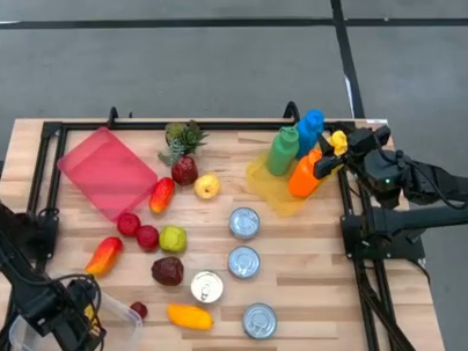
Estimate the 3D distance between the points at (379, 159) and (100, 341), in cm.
65.7
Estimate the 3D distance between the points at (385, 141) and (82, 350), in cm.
74.2
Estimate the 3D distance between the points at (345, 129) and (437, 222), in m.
0.302
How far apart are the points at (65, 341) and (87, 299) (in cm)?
14.0
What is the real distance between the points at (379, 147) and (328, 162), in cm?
13.5
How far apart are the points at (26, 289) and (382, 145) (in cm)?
76.5
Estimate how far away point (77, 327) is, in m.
0.674
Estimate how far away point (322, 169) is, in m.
0.767
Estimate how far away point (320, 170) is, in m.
0.769
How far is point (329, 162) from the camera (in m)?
0.767
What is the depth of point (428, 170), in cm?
69.9
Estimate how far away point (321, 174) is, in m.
0.780
